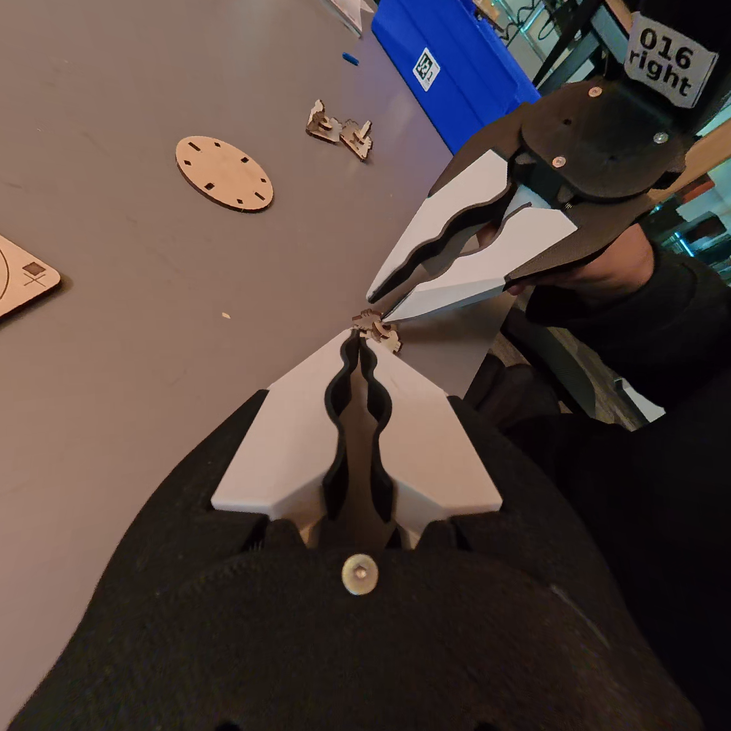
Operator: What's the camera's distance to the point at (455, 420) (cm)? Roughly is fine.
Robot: 9 cm
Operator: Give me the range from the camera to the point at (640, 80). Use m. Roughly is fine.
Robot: 0.14 m
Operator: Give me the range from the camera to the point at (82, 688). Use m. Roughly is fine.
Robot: 0.04 m
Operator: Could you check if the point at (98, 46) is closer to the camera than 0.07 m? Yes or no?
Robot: no
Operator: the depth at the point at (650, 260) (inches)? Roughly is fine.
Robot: 8 in
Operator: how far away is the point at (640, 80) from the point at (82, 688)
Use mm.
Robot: 261 mm
